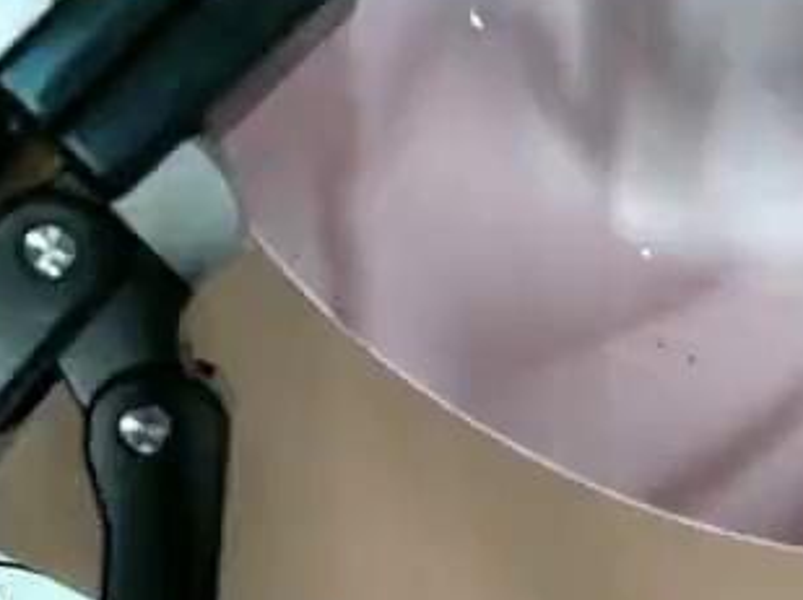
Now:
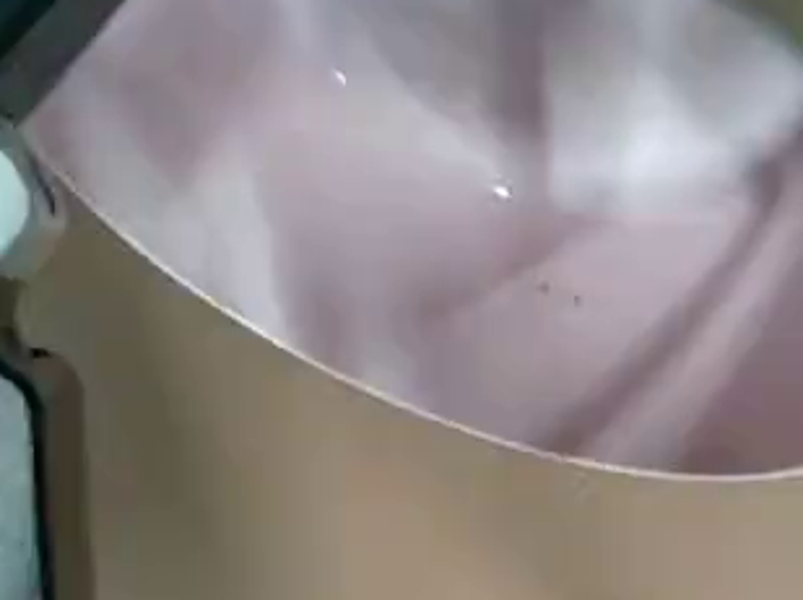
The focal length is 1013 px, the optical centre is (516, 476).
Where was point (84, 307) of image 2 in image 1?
hidden
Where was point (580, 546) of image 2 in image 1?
[596, 589]
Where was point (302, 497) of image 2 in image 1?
[320, 507]
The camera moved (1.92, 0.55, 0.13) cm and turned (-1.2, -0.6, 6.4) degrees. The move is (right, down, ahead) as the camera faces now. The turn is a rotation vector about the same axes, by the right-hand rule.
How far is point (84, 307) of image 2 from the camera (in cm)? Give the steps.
Same point in image 1: hidden, so can't triangulate
Depth by eye ≈ 60.1 cm
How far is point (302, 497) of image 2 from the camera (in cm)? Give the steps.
Same point in image 1: (320, 507)
Lens distortion: small
Without the rotation = (320, 507) rotated by (1.2, 0.6, -6.4) degrees = (335, 507)
Disparity in x = 335 − 302 = 33 px
Pixels from centre = 335 − 516 = -181 px
Depth = (focal length × move right − pixels from centre × move ahead) ÷ disparity = (1013 × 1.92 − (-181) × 0.13) ÷ 33 = (1944.96 − (-23.53)) ÷ 33 = 1968.49 ÷ 33 = 59.7 cm
